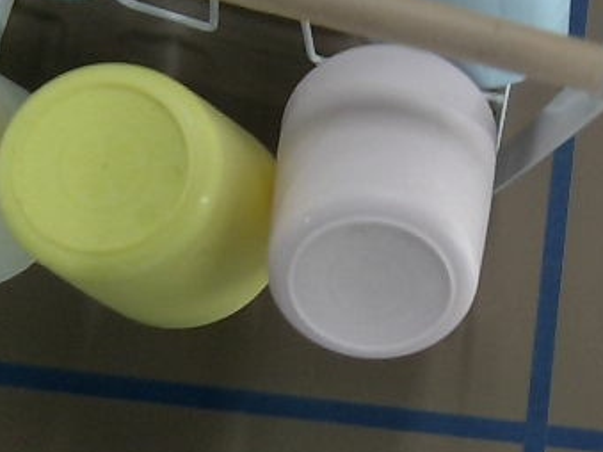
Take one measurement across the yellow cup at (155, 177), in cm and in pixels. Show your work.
True span ~ 5.7 cm
Opposite edges: (81, 288), (206, 102)
Span in pixels = sqrt((206 - 81)**2 + (288 - 102)**2) = 224 px
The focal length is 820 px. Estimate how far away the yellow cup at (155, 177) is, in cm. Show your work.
Depth = focal length * true span / span in pixels = 820 * 5.7 / 224 = 20.9 cm
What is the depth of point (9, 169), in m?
0.206
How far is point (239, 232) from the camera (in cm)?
22.8
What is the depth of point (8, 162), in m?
0.206
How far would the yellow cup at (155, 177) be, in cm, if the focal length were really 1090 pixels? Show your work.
Depth = focal length * true span / span in pixels = 1090 * 5.7 / 224 = 27.7 cm
